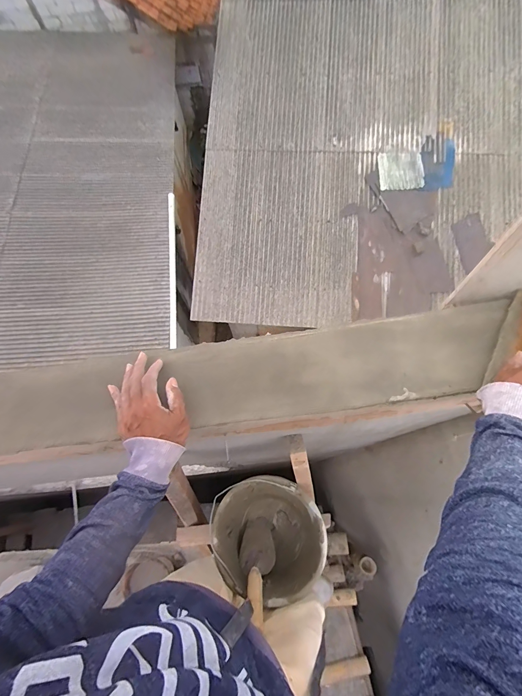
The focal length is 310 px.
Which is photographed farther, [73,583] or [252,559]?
[252,559]

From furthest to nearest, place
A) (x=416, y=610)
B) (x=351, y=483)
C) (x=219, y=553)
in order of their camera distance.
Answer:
(x=351, y=483) → (x=219, y=553) → (x=416, y=610)

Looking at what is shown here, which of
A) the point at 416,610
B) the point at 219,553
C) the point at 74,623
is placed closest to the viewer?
the point at 416,610

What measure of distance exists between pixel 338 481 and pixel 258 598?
1.848 metres

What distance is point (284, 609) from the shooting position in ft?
2.184

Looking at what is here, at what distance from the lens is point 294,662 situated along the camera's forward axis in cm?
52.5

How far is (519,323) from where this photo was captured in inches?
18.79

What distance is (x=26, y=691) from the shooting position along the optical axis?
0.214 m

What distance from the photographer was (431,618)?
0.276 m

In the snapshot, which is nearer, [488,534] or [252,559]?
[488,534]

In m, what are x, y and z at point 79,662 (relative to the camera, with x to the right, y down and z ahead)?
(-0.148, 0.257, 0.254)

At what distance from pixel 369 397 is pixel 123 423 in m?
0.357

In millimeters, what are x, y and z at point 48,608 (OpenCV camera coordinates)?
(-213, 261, 313)

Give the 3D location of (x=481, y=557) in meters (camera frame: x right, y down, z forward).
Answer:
(0.196, 0.187, 0.278)

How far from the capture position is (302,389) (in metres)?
0.475

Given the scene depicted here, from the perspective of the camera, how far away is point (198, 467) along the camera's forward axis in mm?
2716

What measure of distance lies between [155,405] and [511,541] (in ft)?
1.352

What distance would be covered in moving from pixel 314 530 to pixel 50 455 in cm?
59.3

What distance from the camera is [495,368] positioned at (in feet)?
1.482

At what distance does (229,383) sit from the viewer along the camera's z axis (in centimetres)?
47.8

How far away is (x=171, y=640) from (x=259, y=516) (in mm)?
569

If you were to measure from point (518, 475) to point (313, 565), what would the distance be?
56.1cm

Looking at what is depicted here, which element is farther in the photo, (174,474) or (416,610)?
(174,474)
